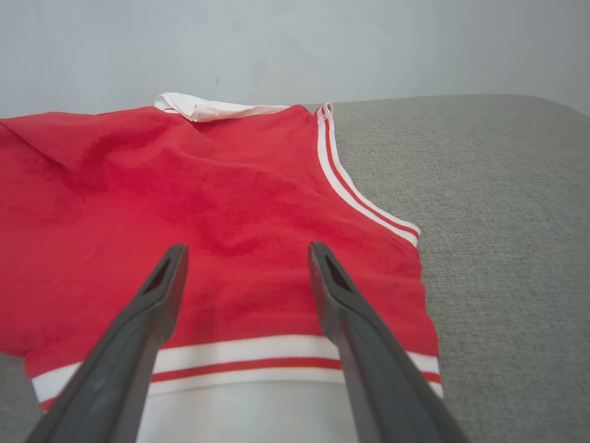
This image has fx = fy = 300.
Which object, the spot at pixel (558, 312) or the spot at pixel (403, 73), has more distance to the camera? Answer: The spot at pixel (403, 73)
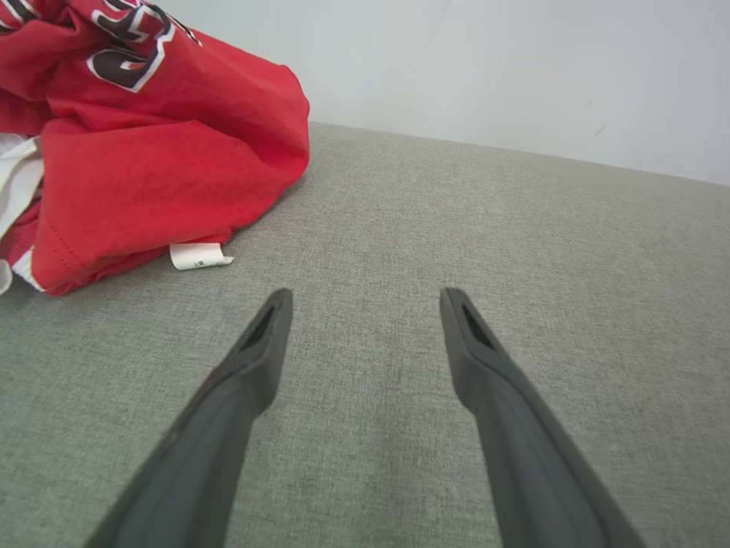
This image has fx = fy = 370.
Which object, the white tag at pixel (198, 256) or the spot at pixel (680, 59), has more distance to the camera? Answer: The spot at pixel (680, 59)
